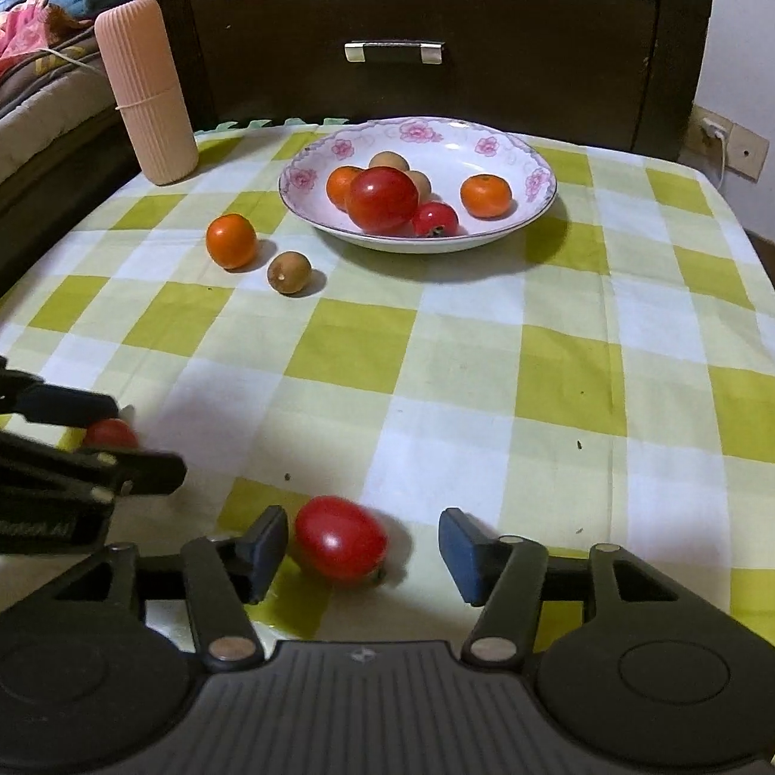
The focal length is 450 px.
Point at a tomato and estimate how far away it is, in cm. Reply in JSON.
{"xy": [341, 538], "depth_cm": 12.7}
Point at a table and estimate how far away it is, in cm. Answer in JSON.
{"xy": [478, 382], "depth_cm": 20.1}
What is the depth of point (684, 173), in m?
0.278
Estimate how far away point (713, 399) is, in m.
0.177
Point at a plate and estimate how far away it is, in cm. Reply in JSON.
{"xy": [538, 179], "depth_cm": 24.9}
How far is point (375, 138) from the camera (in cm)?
30.4
